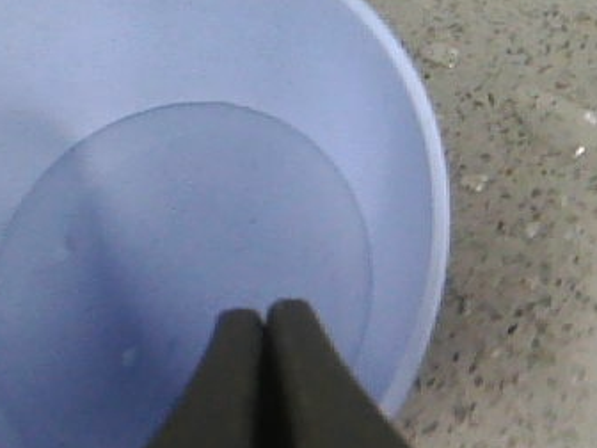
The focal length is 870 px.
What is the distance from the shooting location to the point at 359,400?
9.0cm

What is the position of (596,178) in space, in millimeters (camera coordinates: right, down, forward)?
(81, -13, 240)

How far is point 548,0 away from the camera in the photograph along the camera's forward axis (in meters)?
0.261

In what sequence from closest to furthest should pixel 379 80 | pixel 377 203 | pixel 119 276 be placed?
1. pixel 379 80
2. pixel 377 203
3. pixel 119 276

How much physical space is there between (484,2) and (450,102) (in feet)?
0.117

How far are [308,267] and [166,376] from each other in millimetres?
47

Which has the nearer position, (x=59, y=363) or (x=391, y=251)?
(x=391, y=251)

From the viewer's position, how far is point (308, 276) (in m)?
0.234

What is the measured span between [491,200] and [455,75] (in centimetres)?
4.1

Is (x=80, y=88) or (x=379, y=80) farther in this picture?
(x=80, y=88)

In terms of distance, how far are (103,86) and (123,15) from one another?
0.025m

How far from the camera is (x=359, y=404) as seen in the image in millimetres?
89

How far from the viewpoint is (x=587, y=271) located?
233mm

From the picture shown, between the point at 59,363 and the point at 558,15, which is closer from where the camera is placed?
the point at 59,363

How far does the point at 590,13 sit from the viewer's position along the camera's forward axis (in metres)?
0.257

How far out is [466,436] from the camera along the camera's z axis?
22.5 cm

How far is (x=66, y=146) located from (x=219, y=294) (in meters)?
0.062

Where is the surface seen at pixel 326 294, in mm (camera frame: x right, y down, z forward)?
(7, 18, 231)

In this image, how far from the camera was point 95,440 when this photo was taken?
0.749 ft

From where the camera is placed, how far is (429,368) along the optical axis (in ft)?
0.763

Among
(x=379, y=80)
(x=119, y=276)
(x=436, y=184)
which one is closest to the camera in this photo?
(x=436, y=184)

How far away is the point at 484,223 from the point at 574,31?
6.6 centimetres

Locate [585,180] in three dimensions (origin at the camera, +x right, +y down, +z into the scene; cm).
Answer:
(7.8, -1.2, 24.1)
